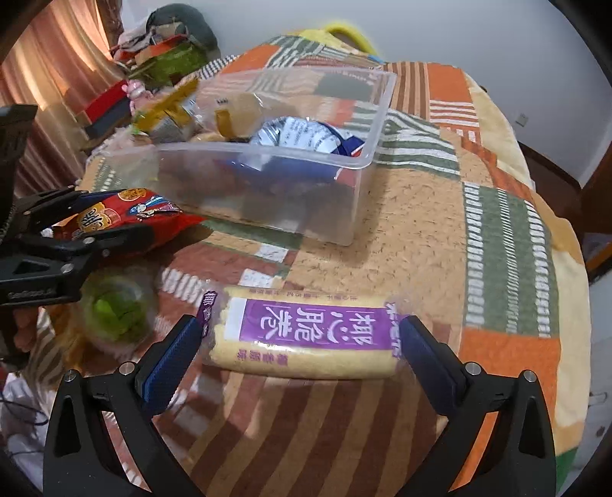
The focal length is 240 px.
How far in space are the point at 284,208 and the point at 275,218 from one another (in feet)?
0.056

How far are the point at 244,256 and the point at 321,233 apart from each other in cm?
5.4

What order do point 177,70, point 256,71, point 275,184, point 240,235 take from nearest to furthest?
point 275,184 < point 240,235 < point 256,71 < point 177,70

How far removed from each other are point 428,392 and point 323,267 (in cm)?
9.7

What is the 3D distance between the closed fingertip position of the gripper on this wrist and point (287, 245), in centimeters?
5.4

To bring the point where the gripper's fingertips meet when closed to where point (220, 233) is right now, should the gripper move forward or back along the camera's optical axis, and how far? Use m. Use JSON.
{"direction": "forward", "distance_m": 0.043}

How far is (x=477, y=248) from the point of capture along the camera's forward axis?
0.448ft

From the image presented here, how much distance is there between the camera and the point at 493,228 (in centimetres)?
13.9

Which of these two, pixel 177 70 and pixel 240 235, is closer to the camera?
pixel 240 235

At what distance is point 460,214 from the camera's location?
15.1 centimetres

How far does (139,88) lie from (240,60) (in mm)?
588

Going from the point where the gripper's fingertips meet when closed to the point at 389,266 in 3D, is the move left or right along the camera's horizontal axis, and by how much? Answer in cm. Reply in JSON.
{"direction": "right", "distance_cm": 5.7}

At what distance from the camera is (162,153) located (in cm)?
13.4

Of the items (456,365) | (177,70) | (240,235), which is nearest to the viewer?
(456,365)

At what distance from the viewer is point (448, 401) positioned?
5.6 centimetres

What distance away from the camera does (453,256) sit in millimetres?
139

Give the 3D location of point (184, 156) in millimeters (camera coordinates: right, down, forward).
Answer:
(-74, -63, 131)

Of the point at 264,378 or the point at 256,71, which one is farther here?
the point at 256,71

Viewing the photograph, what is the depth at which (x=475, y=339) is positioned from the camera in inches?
4.33

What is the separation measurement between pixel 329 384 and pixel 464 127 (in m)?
0.454

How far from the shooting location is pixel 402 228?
15.6cm

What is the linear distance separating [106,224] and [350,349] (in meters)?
0.175

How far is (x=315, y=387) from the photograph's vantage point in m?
0.108

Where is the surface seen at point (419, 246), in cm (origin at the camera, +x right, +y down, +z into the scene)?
(8.2, -0.6, 14.8)

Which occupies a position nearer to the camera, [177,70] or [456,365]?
[456,365]

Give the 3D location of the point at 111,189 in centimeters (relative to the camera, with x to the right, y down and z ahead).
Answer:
(-28.2, -9.6, 26.3)

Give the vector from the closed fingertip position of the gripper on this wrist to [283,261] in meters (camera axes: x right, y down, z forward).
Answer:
(-0.011, -0.032, 0.025)
